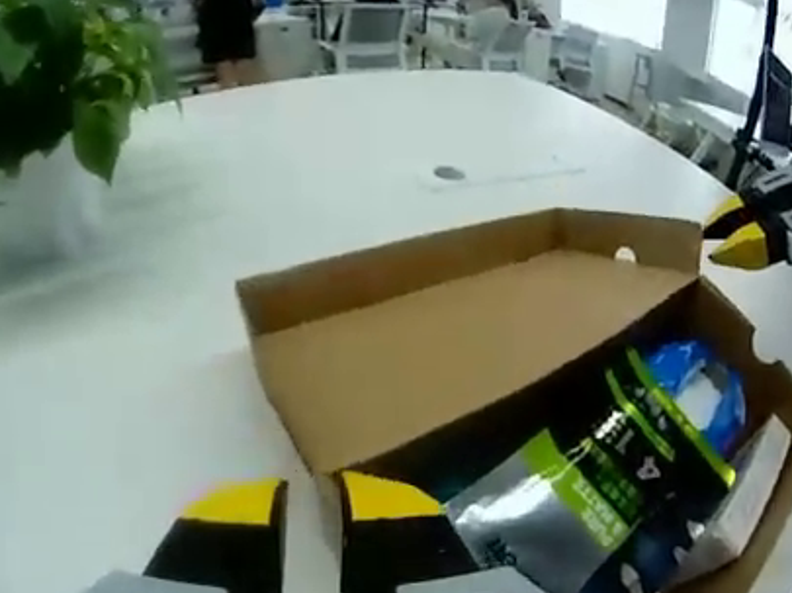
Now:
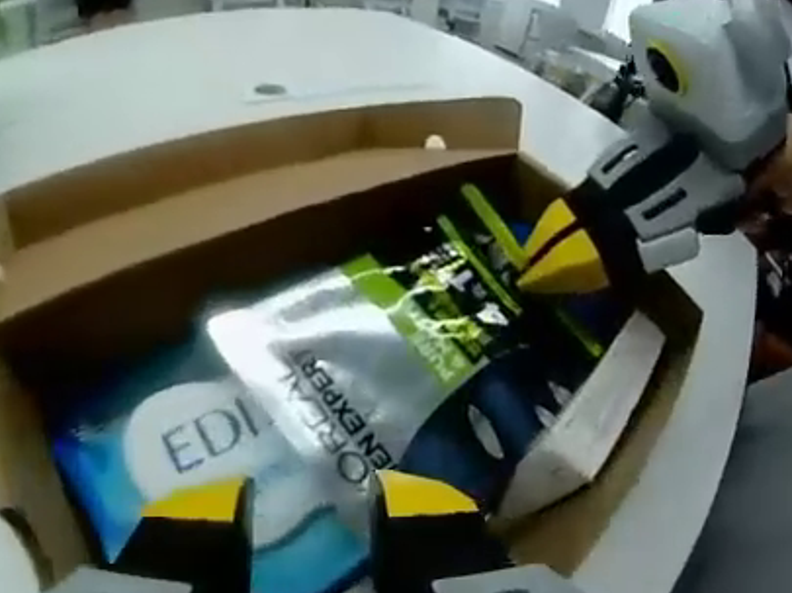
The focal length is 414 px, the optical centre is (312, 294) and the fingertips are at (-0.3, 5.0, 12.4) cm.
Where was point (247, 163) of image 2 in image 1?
[467, 265]
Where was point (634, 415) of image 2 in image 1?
[766, 508]
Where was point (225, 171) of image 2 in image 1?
[446, 274]
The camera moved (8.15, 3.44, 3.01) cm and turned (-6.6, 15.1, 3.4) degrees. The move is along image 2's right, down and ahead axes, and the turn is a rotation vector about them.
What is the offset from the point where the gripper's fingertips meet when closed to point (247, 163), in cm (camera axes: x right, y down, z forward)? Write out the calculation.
In image 1: (467, 265)
Lens distortion: too large to triangulate
Depth ≈ 29.6 cm
Right of the camera ≈ -4.9 cm
Down from the camera ≈ -9.8 cm
From the fingertips = (right, down, depth) − fingertips = (-4.9, -9.8, 29.6) − (-0.3, 5.0, 12.4) = (-4.6, -14.8, 17.2) cm
Between the fingers? no
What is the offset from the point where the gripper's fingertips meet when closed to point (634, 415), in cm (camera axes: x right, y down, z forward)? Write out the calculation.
In image 1: (766, 508)
Lens distortion: too large to triangulate
Depth ≈ 14.1 cm
Right of the camera ≈ 14.7 cm
Down from the camera ≈ 5.6 cm
From the fingertips = (right, down, depth) − fingertips = (14.7, 5.6, 14.1) − (-0.3, 5.0, 12.4) = (15.0, 0.6, 1.7) cm
Between the fingers? no
